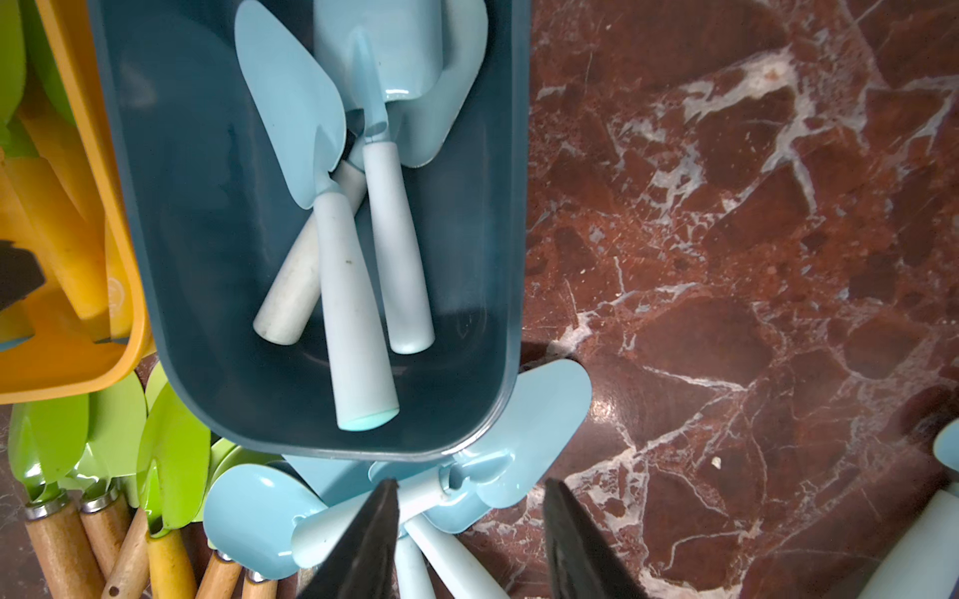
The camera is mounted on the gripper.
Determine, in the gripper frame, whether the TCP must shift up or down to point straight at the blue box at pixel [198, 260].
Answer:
Up
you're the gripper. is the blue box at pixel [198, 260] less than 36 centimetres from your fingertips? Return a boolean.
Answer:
True
